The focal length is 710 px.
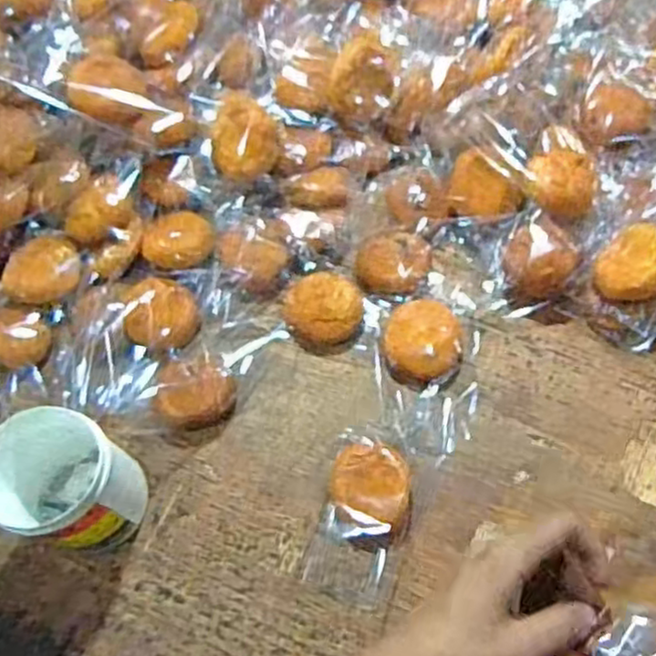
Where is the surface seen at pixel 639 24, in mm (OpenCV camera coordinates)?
(399, -384, 895)

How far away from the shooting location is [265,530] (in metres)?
0.709

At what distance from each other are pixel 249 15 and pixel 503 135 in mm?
336

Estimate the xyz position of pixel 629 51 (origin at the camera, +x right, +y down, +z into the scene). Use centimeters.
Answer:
(38.5, -34.8, 89.0)

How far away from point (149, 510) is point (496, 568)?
44.9 cm

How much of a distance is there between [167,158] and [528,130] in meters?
0.418

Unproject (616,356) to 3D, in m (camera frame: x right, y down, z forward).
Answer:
(0.317, 0.032, 0.751)

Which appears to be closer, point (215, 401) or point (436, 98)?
point (215, 401)

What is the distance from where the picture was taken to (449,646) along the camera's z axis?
1.234ft

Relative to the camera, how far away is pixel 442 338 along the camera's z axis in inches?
29.45

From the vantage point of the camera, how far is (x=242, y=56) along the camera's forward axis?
86.4cm

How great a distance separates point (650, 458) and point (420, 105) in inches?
18.88

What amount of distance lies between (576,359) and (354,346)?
0.244 meters

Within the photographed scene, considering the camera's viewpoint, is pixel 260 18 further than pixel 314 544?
Yes

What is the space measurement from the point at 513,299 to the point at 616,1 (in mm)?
421

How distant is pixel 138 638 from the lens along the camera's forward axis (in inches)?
26.63

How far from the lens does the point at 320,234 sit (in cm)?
81.3

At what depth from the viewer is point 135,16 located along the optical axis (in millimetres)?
893

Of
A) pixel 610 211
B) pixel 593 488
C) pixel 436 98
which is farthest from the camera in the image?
pixel 436 98

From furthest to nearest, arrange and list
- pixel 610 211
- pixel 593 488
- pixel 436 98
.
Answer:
pixel 436 98, pixel 610 211, pixel 593 488

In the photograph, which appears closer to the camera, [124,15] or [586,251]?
[586,251]

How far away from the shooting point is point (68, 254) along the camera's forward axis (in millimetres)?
830

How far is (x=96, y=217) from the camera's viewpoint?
814mm
